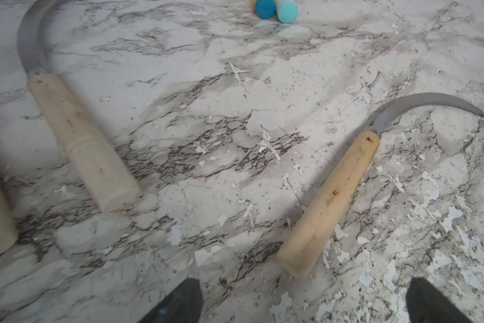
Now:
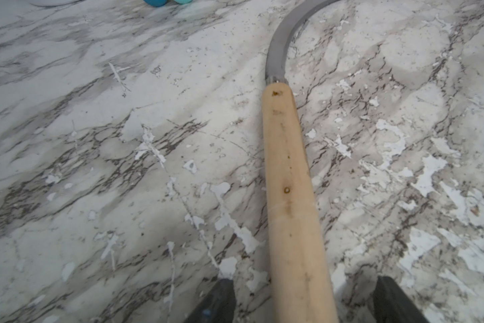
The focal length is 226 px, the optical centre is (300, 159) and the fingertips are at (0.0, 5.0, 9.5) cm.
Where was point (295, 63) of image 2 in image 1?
[370, 108]
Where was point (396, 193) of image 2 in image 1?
[429, 225]
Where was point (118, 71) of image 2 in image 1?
[237, 71]
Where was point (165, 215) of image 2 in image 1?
[283, 199]
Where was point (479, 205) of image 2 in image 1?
[477, 246]
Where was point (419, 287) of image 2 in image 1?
[436, 285]
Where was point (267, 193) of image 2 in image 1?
[351, 203]
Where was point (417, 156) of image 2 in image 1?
[445, 204]
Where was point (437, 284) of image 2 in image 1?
[447, 286]
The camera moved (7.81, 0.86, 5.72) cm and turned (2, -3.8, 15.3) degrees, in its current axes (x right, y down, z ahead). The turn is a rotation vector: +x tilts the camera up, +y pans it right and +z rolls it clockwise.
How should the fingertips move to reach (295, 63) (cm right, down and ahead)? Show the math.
In image 1: (370, 108)
Lens distortion: small
With the camera's turn undone = (370, 108) rotated by (-2, 3.8, -15.3) degrees = (371, 96)
Disparity in x = 371 - 295 = 76 px
Pixels from centre = 371 - 300 = 71 px
Depth = (focal length * move right - pixels from centre * move ahead) / disparity = (226 * 7.81 - 71 * 5.72) / 76 = (1765.06 - 406.12) / 76 = 1358.94 / 76 = 17.9 cm
Right of the camera ≈ -0.4 cm
Down from the camera ≈ -7.1 cm
Offset = (right, down, depth) - fingertips = (-0.4, -7.1, 17.9) - (0.0, 5.0, 9.5) = (-0.4, -12.1, 8.4) cm
If I closed now, would that point be between the fingertips? no
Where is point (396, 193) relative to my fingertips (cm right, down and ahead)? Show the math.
In image 1: (429, 225)
Lens distortion: small
With the camera's turn undone = (429, 225) rotated by (-2, 3.8, -15.3) degrees = (466, 196)
Disparity in x = 466 - 396 = 70 px
Pixels from centre = 466 - 300 = 166 px
Depth = (focal length * move right - pixels from centre * move ahead) / disparity = (226 * 7.81 - 166 * 5.72) / 70 = (1765.06 - 949.52) / 70 = 815.54 / 70 = 11.7 cm
Right of the camera ≈ 4.9 cm
Down from the camera ≈ 1.6 cm
Offset = (right, down, depth) - fingertips = (4.9, 1.6, 11.7) - (0.0, 5.0, 9.5) = (4.9, -3.4, 2.2) cm
If I closed now, would that point be between the fingertips? no
